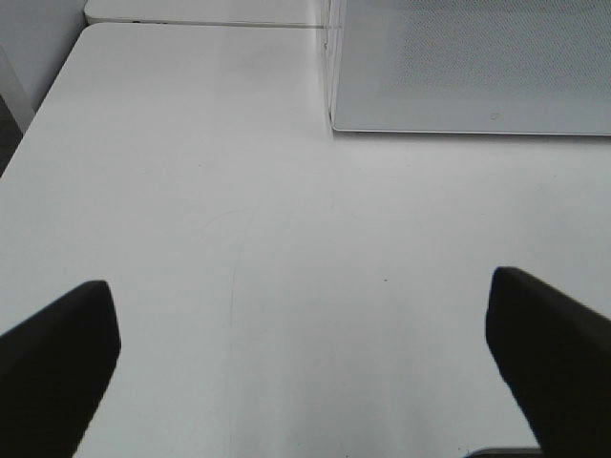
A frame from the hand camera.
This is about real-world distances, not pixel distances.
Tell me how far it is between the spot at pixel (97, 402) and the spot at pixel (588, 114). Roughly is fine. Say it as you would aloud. Fifty-six centimetres
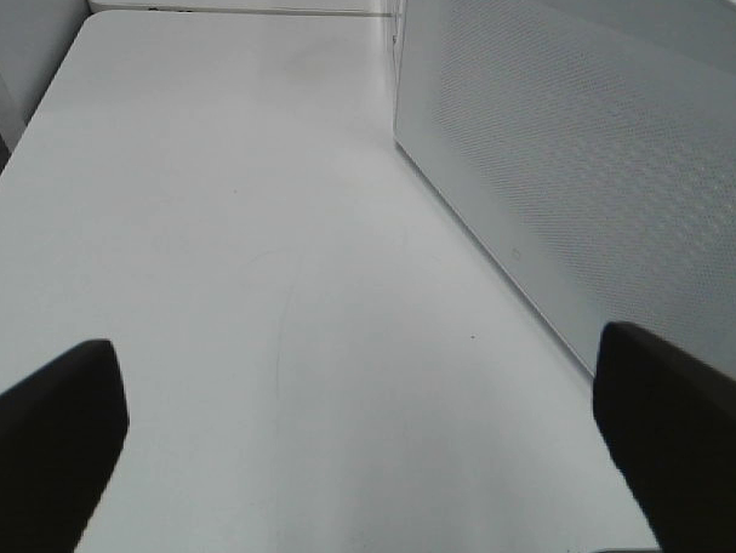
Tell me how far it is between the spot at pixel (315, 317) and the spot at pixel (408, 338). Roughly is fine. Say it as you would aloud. Seven centimetres
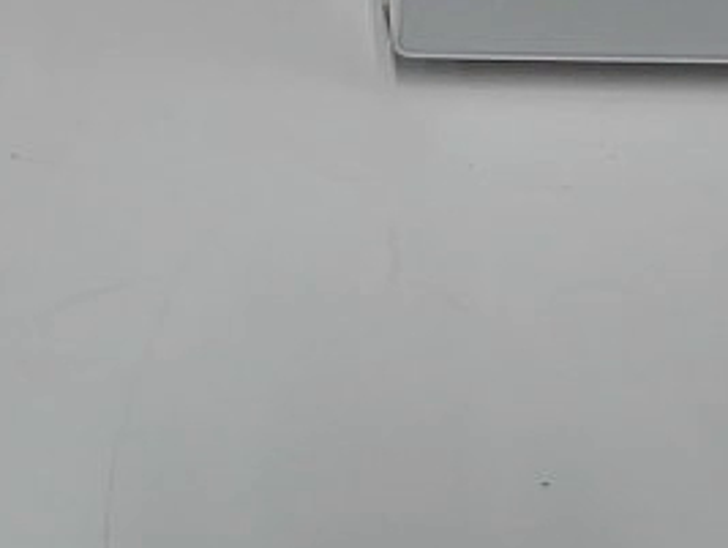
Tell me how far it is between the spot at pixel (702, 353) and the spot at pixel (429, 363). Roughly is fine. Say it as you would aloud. Nine centimetres
